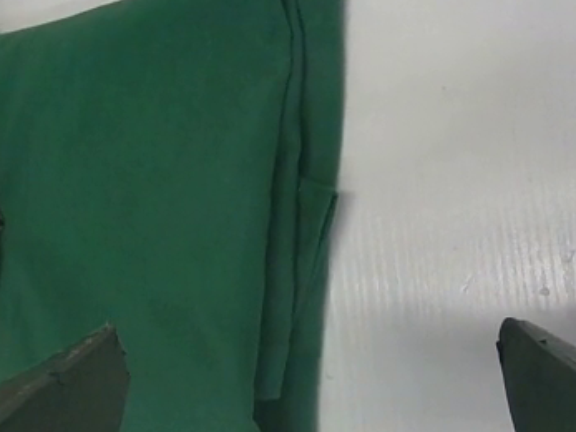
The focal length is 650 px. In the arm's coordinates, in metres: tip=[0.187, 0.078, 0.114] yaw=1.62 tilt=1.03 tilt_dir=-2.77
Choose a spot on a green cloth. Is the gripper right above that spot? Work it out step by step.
Green cloth: at (148, 135)
Going straight down, the gripper lands at: (445, 322)
Offset right in the image ≈ -0.141 m
Offset up in the image ≈ 0.088 m
Image right, in the arm's axes = (cos(yaw), sin(yaw)) = (cos(1.62), sin(1.62)) = (-0.049, 0.999)
Image up, in the arm's axes = (-sin(yaw), cos(yaw)) = (-0.999, -0.049)
Move = offset right × image right + offset up × image up = -0.141 × (-0.049, 0.999) + 0.088 × (-0.999, -0.049) = (-0.081, -0.145) m
New position = tip + move = (0.187, 0.078) + (-0.081, -0.145) = (0.106, -0.067) m
Length of the move = √((-0.081)² + (-0.145)²) = 0.166 m
Lined up (within 0.02 m)? 0.166 ≥ 0.02, so no
